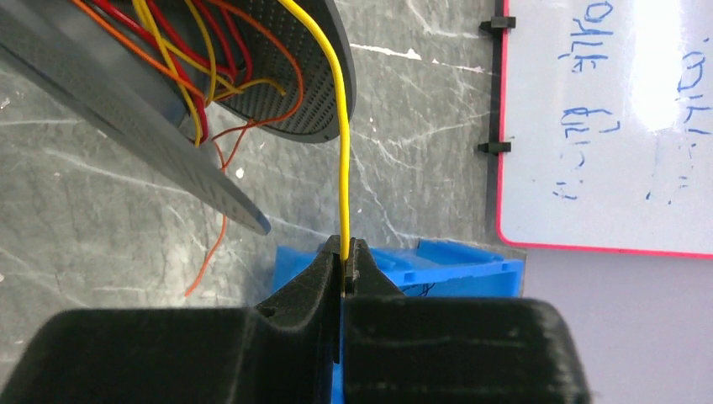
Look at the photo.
Between pixel (452, 107) and pixel (23, 81), the greater distance from the camera belongs to pixel (452, 107).
Between pixel (569, 277) and pixel (239, 380), the greater distance from the camera belongs to pixel (569, 277).
Between pixel (99, 30) and pixel (86, 68), the greater distance from the camera belongs to pixel (99, 30).
